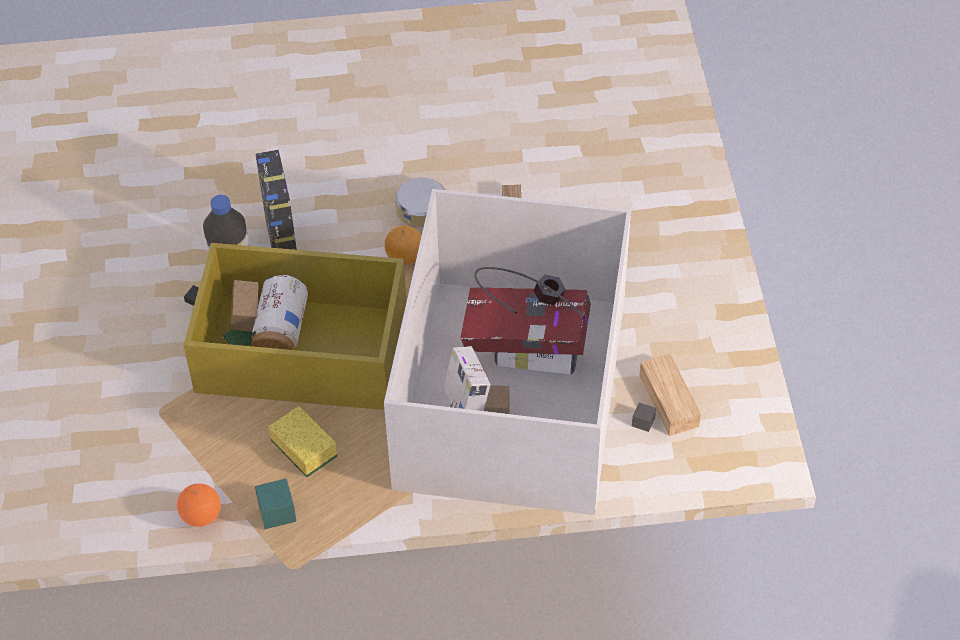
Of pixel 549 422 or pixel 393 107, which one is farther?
pixel 393 107

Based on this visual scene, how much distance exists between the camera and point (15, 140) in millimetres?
3240

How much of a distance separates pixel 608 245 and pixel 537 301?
0.474 ft

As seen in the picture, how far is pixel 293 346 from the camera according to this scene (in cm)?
286.6

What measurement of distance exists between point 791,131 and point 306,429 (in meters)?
1.818

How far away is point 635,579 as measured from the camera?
3549 mm

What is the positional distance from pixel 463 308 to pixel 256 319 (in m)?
0.334

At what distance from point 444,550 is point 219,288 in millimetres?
853

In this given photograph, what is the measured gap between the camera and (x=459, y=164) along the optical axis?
319.2cm

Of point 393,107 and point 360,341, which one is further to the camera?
point 393,107

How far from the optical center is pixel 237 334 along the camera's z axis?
9.598ft

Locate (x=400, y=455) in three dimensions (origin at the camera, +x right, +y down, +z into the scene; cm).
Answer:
(-11.4, 19.3, 271.7)

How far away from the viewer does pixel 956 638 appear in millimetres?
3464

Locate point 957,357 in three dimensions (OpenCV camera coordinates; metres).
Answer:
(0.968, 0.076, 3.857)

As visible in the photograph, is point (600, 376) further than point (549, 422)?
Yes

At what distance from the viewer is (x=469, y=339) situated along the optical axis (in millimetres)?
2846

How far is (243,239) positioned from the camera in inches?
116.57
